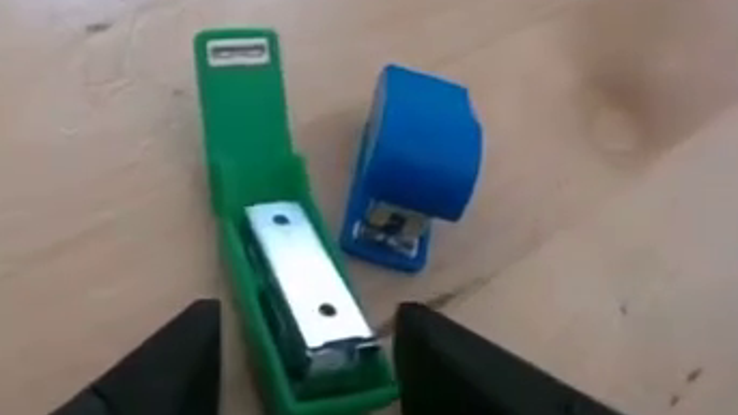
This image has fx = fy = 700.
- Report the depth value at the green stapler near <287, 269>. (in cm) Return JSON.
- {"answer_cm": 10.7}
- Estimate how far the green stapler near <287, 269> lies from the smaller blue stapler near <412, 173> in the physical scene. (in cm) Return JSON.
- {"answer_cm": 2.6}
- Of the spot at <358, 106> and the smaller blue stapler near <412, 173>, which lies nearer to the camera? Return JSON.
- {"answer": "smaller blue stapler near <412, 173>"}
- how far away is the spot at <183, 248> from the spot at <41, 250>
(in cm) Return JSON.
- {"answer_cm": 2.4}
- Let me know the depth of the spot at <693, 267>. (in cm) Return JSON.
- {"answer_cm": 15.1}
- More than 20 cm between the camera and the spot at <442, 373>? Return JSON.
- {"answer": false}
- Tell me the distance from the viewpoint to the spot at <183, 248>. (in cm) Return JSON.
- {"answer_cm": 11.8}
